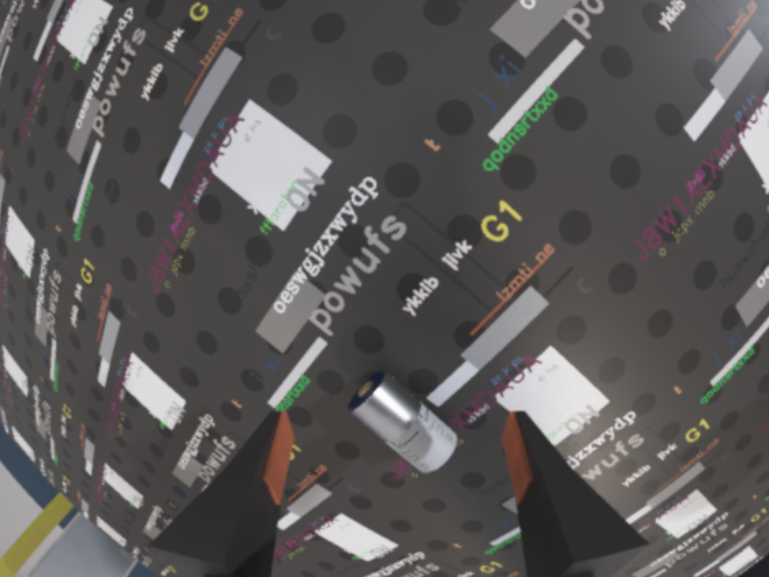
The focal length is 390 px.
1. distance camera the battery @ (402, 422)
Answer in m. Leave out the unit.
0.167
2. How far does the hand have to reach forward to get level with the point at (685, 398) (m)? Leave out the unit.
0.025
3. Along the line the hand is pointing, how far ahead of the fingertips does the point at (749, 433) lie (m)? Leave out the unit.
0.009
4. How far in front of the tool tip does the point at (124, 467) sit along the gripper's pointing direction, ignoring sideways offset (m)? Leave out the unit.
0.061
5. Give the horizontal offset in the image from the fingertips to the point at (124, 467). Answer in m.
0.252 to the left
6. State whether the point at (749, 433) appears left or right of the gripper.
right
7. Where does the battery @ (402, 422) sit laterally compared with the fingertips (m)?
0.002 to the right
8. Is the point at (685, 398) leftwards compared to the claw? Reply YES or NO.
NO
